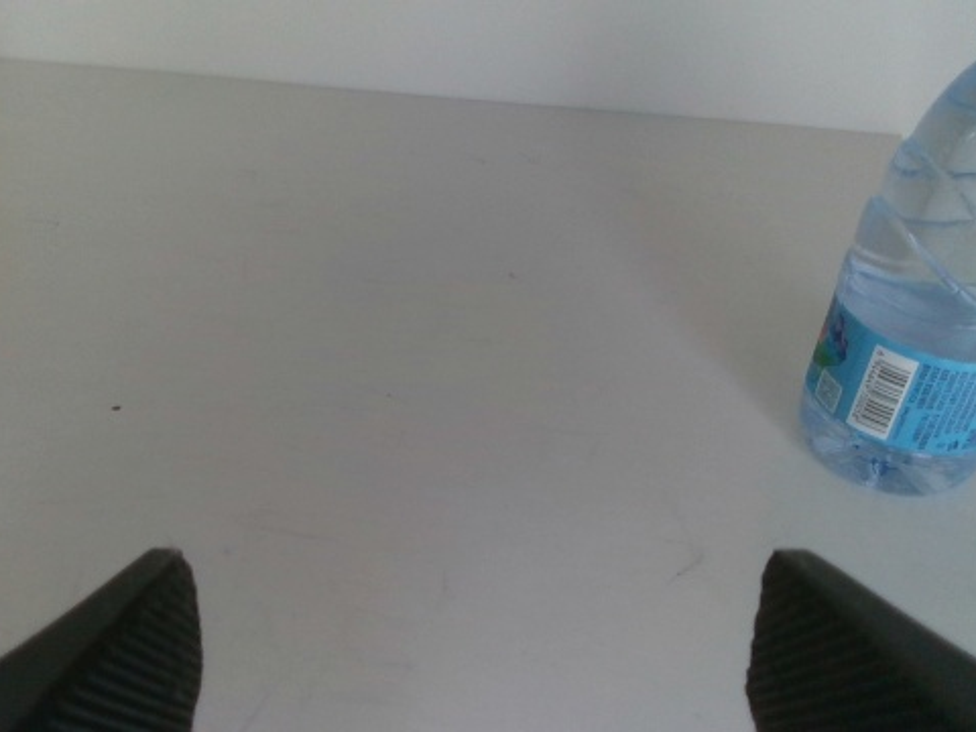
side offset from the fingertips to the bottle near column 964, row 253: right by 15.2 cm
sensor-to-bottle near column 964, row 253 distance: 27.8 cm
